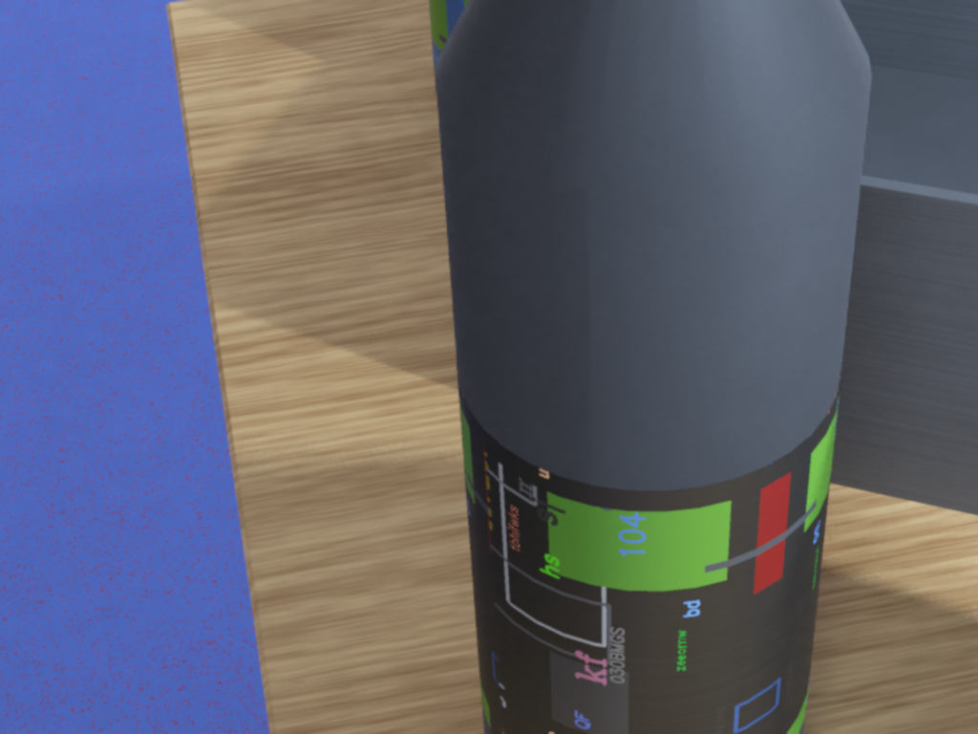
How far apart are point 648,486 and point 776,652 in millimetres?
75

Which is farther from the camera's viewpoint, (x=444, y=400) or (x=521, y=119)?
(x=444, y=400)

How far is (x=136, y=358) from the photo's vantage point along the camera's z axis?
182.7 cm

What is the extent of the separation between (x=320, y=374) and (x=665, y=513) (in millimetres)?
287

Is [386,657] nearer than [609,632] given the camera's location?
No

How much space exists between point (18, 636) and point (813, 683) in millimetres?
1129

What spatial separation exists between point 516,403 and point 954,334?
0.693 ft

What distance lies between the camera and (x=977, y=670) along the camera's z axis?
0.55m

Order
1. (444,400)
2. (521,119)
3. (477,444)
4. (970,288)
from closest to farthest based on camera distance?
(521,119)
(477,444)
(970,288)
(444,400)

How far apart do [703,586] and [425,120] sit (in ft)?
1.35

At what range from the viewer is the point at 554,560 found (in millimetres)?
417

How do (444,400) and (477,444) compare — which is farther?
(444,400)

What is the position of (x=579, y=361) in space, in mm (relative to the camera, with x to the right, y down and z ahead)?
(18, -1, 375)

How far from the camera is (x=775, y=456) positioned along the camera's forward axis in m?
0.40

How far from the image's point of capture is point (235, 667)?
59.88 inches

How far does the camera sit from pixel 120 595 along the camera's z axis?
1587 mm

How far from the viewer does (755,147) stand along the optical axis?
1.131 ft

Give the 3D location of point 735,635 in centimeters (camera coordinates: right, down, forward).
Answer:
(5.7, 6.2, 43.0)

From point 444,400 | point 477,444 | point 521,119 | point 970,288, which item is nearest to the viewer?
point 521,119

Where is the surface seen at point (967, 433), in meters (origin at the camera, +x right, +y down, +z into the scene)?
(0.149, 0.021, 0.579)

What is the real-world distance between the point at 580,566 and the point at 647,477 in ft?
0.11

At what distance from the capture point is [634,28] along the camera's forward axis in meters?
0.34

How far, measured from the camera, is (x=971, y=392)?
1.863 ft
